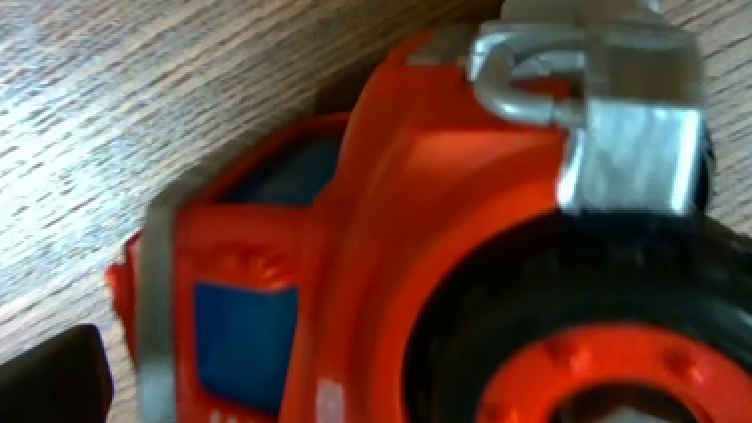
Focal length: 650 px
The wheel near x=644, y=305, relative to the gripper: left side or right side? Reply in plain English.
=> In the photo, the wheel near x=644, y=305 is found to the right of the gripper.
